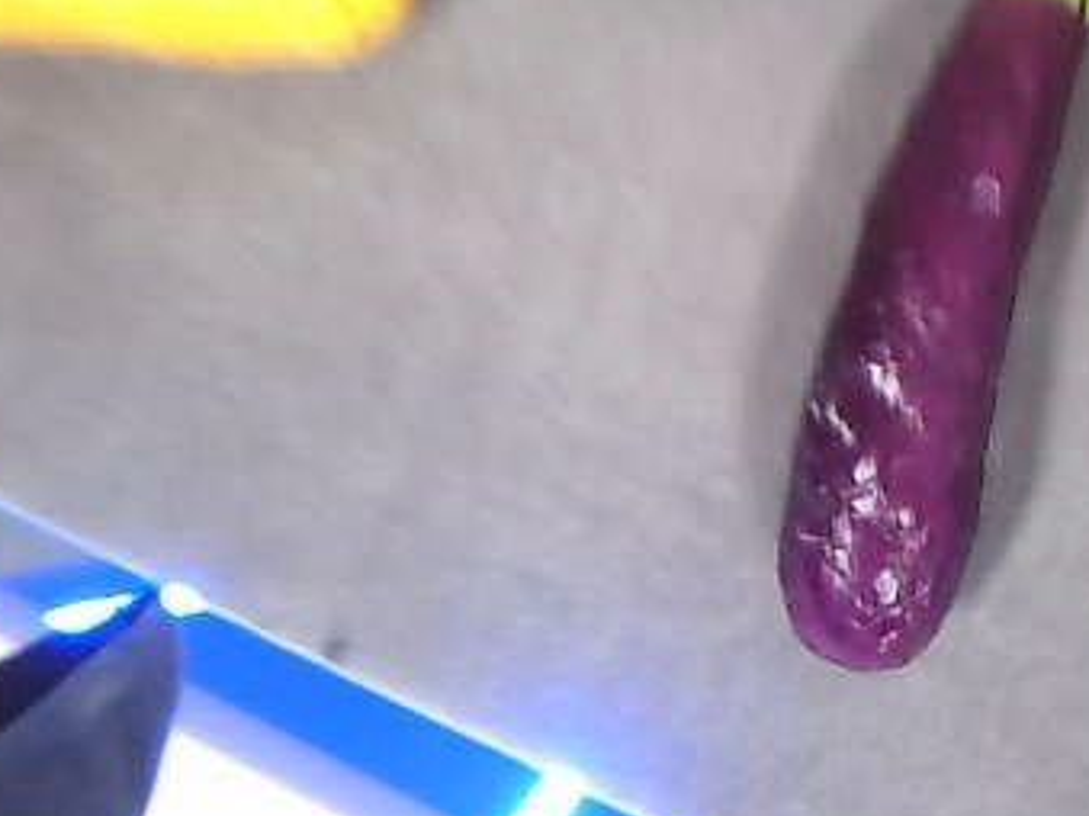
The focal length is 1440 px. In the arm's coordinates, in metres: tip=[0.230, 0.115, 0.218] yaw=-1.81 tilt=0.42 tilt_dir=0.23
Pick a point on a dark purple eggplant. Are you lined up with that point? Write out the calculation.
Dark purple eggplant: at (926, 329)
Where the gripper would land: (863, 492)
Error right in the image ≈ 0.013 m
Error up in the image ≈ 0.033 m
Image right, in the arm's axes = (cos(yaw), sin(yaw)) = (cos(-1.81), sin(-1.81)) = (-0.237, -0.972)
Image up, in the arm's axes = (-sin(yaw), cos(yaw)) = (0.972, -0.237)
Move = error right * image right + error up * image up = 0.013 * (-0.237, -0.972) + 0.033 * (0.972, -0.237) = (0.029, -0.020) m
Goal = tip + move = (0.230, 0.115) + (0.029, -0.020) = (0.259, 0.095) m
Length of the move = sqrt(0.029^2 + (-0.020)^2) = 0.035 m
Lined up (within 0.02 m)? 0.035 >= 0.02, so no
